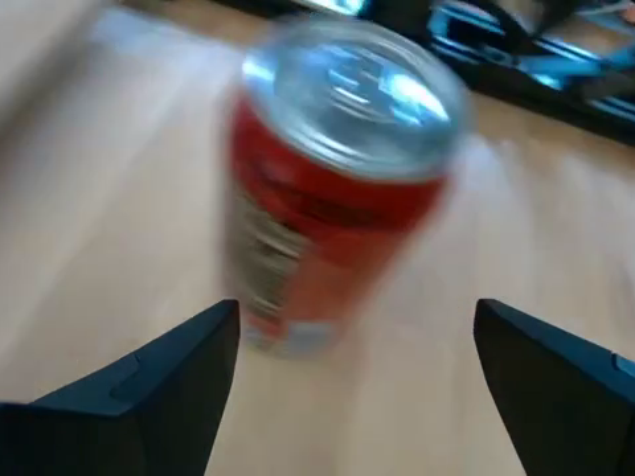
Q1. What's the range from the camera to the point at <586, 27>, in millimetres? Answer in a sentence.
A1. The point at <586, 27> sits 408 mm from the camera.

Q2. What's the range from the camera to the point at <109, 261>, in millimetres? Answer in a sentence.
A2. The point at <109, 261> sits 194 mm from the camera.

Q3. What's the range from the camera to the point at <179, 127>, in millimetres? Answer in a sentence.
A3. The point at <179, 127> sits 244 mm from the camera.

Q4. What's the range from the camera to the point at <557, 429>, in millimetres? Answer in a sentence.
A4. The point at <557, 429> sits 74 mm from the camera.

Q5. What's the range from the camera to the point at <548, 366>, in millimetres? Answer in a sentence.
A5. The point at <548, 366> sits 76 mm from the camera.

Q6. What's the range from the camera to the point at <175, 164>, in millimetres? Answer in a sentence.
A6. The point at <175, 164> sits 230 mm from the camera.

